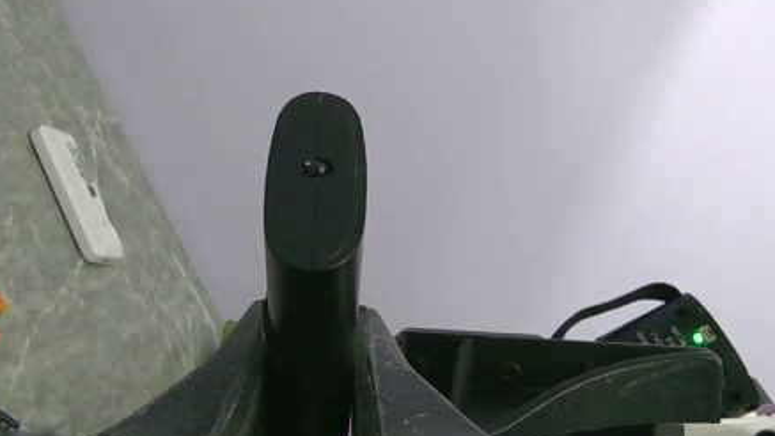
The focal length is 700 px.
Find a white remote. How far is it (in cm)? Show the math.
Pixel: (94, 234)
Edge pixels: (46, 127), (107, 263)
Span in the image = √((107 − 46)² + (263 − 127)²) = 149 px
Real span ≈ 13.3 cm
Distance = focal length × real span ÷ span in the image = 700 × 13.3 ÷ 149 = 62.5 cm
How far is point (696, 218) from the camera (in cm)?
77.4
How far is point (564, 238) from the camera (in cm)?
79.3
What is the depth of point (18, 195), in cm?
54.4
